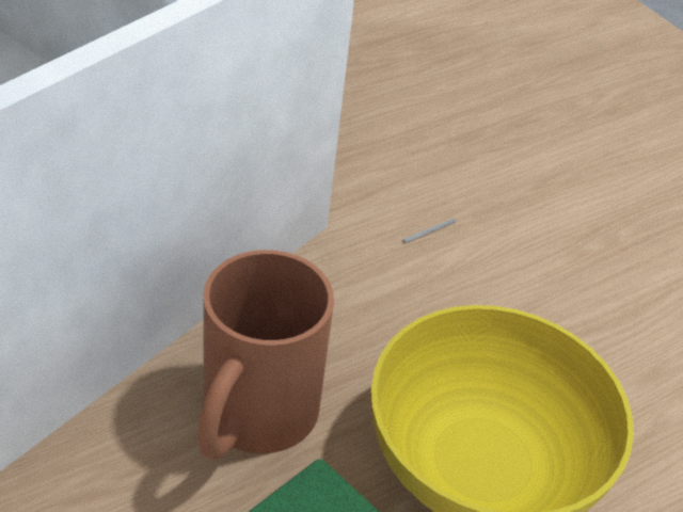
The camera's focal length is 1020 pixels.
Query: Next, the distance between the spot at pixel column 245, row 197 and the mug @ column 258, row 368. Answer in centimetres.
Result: 12.5 cm
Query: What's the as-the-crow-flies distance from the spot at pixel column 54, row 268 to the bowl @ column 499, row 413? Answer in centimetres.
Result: 26.9 cm
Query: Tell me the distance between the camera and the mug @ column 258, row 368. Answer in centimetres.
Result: 51.7 cm
